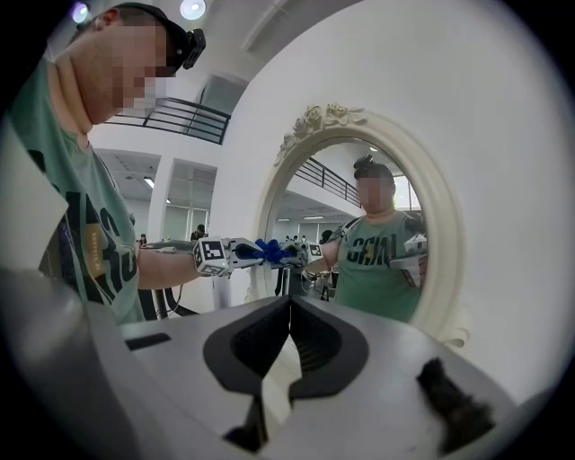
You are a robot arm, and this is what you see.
pixel (217, 132) rearward offset from pixel (372, 119): 206.0cm.
which farther pixel (265, 238) vs pixel (246, 318): Pixel (265, 238).
pixel (302, 160) depth value: 39.1cm.
range to the cloth at (267, 252): 43.5cm.
